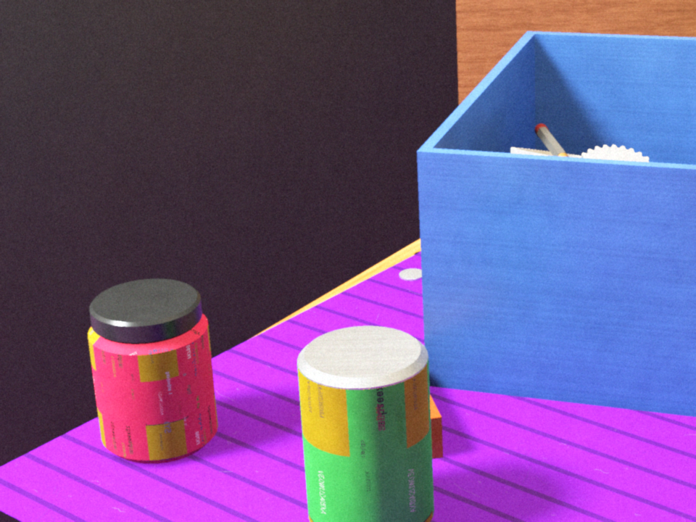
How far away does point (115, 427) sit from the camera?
993 mm

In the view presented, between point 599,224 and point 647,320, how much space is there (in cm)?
7.1

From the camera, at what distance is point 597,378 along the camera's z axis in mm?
1034

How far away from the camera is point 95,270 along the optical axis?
4.545 feet

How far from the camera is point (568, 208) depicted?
39.13 inches

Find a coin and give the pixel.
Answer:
(411,274)

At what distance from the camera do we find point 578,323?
1023 mm

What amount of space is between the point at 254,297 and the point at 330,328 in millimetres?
412

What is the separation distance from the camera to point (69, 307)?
1368 millimetres

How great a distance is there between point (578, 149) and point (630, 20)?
9.200ft

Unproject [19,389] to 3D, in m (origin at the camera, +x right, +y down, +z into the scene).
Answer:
(-0.279, 0.110, 1.340)

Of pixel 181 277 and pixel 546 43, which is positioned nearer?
pixel 546 43

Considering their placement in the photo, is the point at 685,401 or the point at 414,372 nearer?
the point at 414,372

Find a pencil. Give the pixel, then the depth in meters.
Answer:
(549,141), 1.157 meters

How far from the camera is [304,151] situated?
5.235 feet

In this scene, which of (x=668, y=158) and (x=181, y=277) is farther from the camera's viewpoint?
(x=181, y=277)

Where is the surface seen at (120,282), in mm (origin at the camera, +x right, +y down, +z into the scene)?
(-204, 19, 1415)

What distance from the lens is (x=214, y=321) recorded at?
153.3cm

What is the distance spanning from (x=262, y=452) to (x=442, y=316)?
0.153 m
